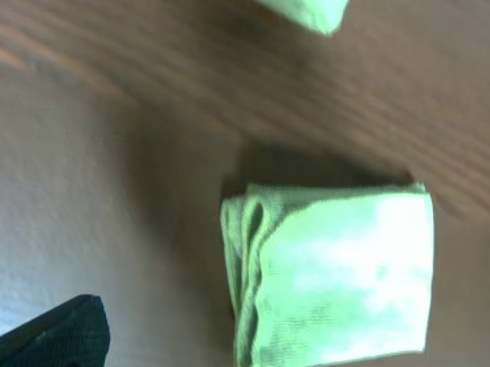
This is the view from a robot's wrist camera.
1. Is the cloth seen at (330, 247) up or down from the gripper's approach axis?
It's down in the gripper's frame.
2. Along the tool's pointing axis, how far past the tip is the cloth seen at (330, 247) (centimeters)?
Still 14.0 centimeters.
